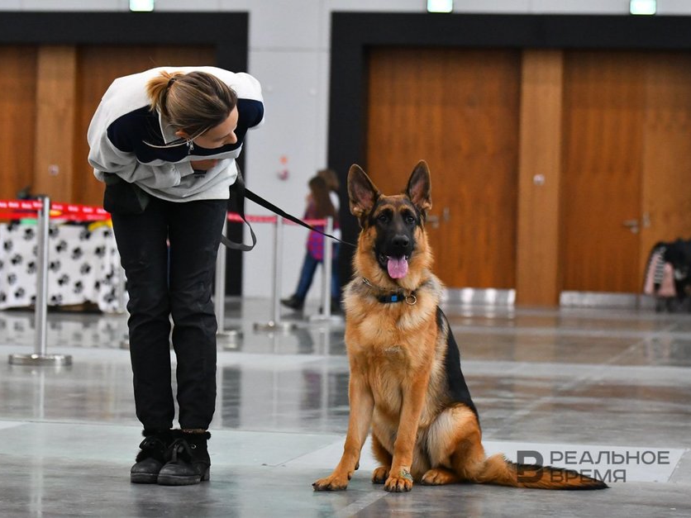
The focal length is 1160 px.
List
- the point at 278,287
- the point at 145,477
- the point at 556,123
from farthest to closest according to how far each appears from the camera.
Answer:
the point at 556,123 > the point at 278,287 > the point at 145,477

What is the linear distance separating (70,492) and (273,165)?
1666 cm

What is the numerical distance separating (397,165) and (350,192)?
16.6m

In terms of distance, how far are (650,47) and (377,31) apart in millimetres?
4653

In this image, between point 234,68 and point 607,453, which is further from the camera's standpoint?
point 234,68

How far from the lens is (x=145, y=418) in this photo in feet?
14.5

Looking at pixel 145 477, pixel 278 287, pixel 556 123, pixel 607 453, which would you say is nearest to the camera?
pixel 145 477

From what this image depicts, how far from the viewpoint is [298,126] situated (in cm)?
2044

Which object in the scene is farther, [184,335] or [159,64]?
[159,64]

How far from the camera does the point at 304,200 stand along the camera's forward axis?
20243 millimetres

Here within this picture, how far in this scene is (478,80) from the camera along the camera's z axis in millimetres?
20516

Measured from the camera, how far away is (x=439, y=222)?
2073 centimetres

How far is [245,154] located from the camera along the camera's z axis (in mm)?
20495

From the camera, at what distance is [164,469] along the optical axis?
166 inches

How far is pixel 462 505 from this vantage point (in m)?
3.91

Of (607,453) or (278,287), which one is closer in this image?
(607,453)

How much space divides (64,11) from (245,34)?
338 cm

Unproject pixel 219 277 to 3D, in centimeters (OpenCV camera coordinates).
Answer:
(-127, 18, 1164)

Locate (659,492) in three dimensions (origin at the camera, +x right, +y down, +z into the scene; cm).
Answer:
(113, 84, 421)

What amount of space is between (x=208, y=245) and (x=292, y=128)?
16.1 metres

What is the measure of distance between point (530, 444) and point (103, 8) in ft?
56.9

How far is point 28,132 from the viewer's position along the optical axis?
2172 centimetres

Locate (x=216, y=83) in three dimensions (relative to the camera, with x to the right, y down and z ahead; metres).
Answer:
(-0.44, -0.60, 3.95)
